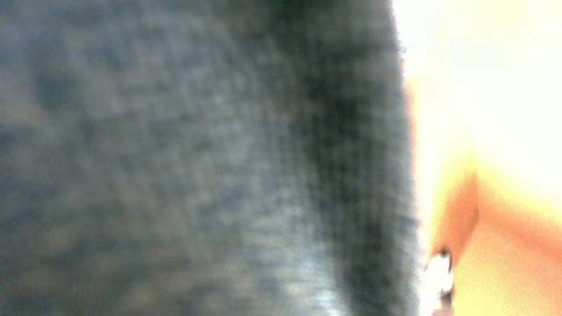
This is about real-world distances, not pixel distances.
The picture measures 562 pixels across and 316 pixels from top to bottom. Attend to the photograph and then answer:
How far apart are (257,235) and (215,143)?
3.1cm

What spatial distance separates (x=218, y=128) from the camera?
7.2 centimetres

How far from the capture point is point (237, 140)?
77 millimetres

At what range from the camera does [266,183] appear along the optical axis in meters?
0.086

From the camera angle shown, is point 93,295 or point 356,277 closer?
point 93,295

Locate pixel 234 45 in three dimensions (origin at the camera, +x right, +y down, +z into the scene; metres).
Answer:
(-0.013, -0.030, 0.076)

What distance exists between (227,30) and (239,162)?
3.5cm

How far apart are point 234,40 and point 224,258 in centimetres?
5.8

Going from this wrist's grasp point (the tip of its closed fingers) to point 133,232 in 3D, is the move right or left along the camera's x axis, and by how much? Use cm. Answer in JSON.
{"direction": "left", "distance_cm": 3.2}

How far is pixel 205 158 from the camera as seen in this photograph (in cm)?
7.1

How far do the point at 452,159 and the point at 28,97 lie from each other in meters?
0.511

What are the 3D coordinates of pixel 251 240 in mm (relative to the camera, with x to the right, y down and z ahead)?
(-9, 23, 82)

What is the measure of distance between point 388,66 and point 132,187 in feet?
0.260

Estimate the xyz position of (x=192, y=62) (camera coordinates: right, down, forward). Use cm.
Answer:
(-2.1, -2.3, 6.8)

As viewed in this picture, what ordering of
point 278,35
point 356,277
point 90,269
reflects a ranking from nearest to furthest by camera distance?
point 90,269
point 278,35
point 356,277

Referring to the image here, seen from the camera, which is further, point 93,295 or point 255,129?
point 255,129

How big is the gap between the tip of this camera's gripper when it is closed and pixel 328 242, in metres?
0.018

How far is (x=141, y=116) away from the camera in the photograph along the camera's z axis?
0.059 metres

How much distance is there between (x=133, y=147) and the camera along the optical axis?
0.193 ft

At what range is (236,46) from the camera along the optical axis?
0.076 m

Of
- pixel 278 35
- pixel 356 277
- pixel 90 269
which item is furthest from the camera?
pixel 356 277

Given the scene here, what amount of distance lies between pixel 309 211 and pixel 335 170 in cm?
1.6

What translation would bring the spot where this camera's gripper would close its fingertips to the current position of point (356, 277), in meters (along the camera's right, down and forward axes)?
(0.028, 0.009, 0.006)

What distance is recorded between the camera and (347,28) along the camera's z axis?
76mm

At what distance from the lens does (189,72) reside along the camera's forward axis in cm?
6.7

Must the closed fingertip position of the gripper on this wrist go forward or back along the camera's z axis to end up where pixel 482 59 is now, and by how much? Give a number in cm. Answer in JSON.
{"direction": "forward", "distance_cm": 26.0}

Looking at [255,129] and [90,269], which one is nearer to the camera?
[90,269]
